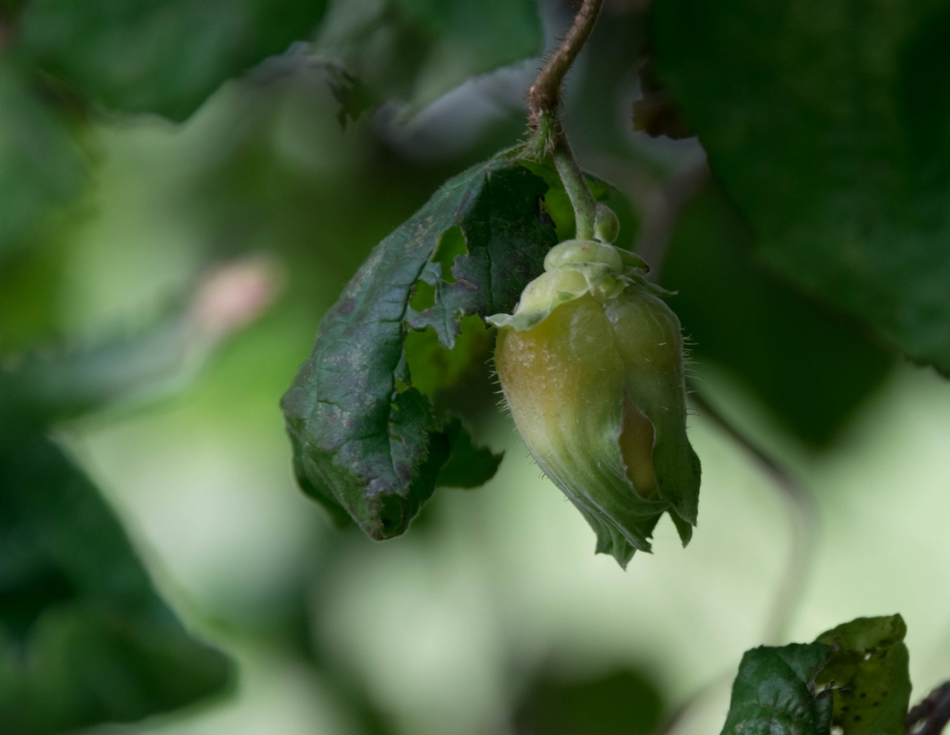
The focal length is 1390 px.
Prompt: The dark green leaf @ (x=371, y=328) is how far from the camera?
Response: I'd say 0.149 m.

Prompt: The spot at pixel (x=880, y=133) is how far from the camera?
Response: I'd say 0.187 m.

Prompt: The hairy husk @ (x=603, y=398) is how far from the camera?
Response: I'd say 0.138 m.

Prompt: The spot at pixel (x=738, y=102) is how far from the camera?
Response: I'd say 0.189 m.

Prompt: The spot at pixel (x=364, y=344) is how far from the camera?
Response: I'd say 0.148 m.

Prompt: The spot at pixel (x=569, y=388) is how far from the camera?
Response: I'd say 0.138 m.

